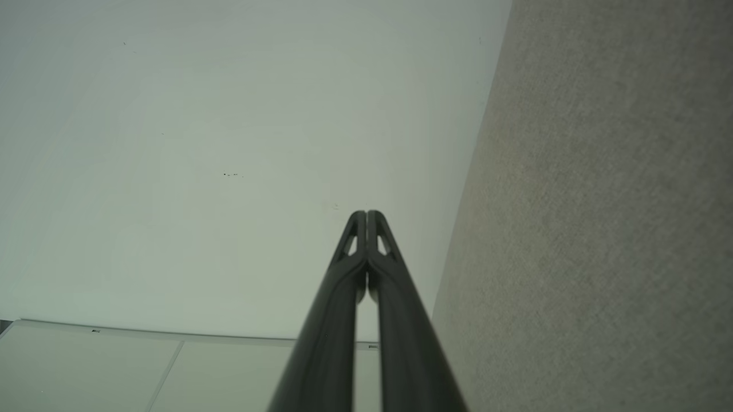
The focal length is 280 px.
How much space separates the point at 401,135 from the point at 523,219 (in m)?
0.385

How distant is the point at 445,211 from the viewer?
699 mm

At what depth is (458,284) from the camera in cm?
41.7

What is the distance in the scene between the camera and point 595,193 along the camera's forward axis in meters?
0.166

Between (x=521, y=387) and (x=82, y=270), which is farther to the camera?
(x=82, y=270)

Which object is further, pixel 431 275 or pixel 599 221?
pixel 431 275

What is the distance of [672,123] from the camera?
0.121 meters

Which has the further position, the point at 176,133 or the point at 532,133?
the point at 176,133

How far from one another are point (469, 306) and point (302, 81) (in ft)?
1.591

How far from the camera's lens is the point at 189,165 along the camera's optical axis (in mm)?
649

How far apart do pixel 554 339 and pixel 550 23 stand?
0.242 metres

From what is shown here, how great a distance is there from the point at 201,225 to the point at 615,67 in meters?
0.851

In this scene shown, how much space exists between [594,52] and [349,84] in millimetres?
429

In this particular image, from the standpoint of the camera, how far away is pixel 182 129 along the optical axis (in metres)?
0.600

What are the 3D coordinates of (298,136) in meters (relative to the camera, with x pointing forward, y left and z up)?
(0.602, 0.143, 0.146)

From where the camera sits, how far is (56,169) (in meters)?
0.666

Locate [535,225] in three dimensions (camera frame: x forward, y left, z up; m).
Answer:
(0.224, -0.139, -0.018)

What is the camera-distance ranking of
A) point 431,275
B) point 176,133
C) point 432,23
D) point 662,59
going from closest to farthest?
point 662,59
point 432,23
point 176,133
point 431,275

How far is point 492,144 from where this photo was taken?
1.023ft

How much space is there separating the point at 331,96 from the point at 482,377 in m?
0.517

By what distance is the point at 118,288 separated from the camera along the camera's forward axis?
0.927 meters

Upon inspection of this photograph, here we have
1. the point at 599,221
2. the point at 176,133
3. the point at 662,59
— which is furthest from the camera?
the point at 176,133

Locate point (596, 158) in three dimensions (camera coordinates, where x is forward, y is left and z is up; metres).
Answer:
(0.164, -0.141, 0.027)
